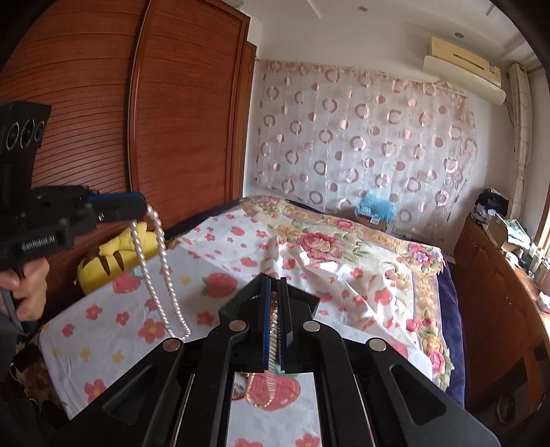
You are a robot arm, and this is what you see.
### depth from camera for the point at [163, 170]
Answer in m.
About 0.916 meters

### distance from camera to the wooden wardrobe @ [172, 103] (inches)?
About 31.4 inches

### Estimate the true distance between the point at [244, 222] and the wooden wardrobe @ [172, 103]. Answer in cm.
About 76.5 centimeters

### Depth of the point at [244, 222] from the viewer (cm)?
About 120.4 centimeters

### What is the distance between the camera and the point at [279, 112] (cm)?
About 196.1 centimeters

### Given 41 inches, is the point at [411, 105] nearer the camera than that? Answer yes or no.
No

